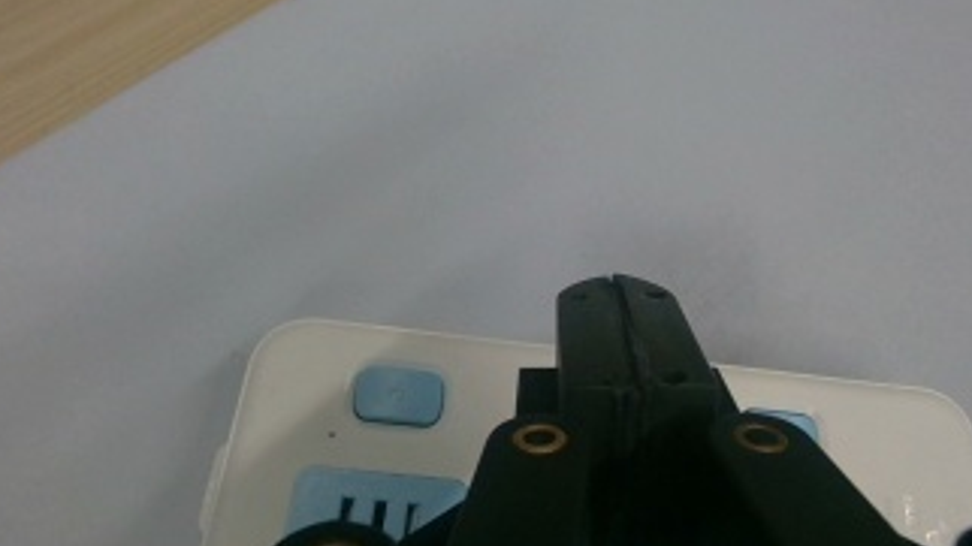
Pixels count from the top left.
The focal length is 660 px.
**Question:** What's the end-to-end length of the blue button? Use cm.
**Answer:** approx. 1.9 cm

**Question:** In the real world, how wide is the blue button? Use cm.
**Answer:** approx. 1.2 cm

**Question:** distance between the power strip at (x=876, y=432) and the blue button at (x=399, y=393)? Use cm.
**Answer:** approx. 10.9 cm

